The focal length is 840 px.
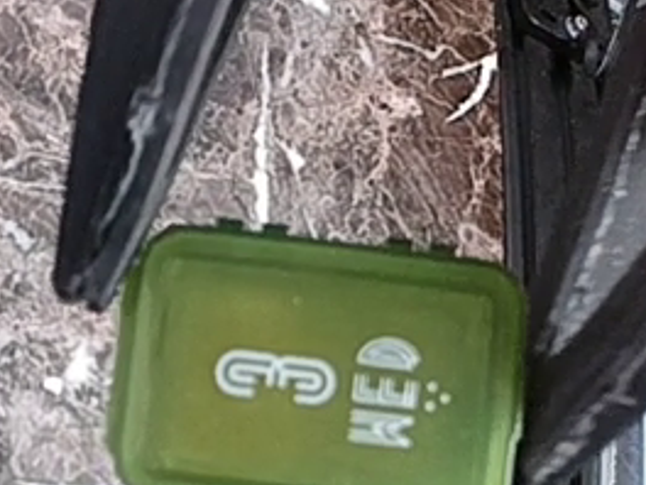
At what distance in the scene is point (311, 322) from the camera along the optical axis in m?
0.082

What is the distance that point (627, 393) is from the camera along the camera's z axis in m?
0.079

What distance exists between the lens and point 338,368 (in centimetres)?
8.1

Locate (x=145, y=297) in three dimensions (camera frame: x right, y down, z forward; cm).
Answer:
(-1.7, 0.5, 8.2)

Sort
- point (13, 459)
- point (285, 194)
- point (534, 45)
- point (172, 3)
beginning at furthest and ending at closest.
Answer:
point (534, 45), point (285, 194), point (13, 459), point (172, 3)

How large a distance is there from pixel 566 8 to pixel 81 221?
0.398 metres

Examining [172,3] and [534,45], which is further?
[534,45]

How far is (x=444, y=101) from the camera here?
1.187 feet

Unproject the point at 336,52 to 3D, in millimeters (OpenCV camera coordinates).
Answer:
(6, -77, 338)

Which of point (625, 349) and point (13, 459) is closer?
point (625, 349)

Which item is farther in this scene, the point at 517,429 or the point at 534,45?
the point at 534,45

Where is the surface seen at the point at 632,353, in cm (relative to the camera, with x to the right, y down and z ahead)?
(3.0, 1.0, 7.7)

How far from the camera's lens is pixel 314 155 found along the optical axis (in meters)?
0.315

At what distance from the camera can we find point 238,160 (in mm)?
297

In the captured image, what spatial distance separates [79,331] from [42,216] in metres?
0.038

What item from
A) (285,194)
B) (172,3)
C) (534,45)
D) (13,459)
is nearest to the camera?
(172,3)

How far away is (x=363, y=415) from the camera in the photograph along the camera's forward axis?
8.1 centimetres

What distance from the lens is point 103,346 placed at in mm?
249

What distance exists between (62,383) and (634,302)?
0.640 ft

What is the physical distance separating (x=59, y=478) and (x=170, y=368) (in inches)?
6.71

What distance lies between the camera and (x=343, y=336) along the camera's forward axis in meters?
0.082

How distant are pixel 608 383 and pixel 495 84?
32.2cm

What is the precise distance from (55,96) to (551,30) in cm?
25.5
